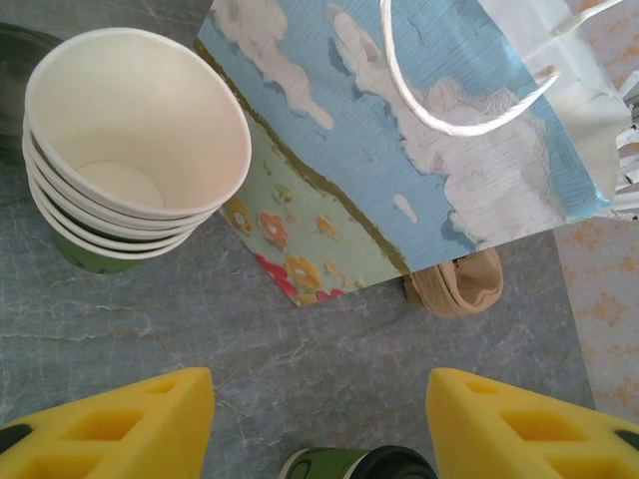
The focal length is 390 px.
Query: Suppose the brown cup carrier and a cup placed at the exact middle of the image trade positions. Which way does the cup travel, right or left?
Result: right
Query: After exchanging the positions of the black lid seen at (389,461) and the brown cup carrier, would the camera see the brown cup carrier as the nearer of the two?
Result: yes
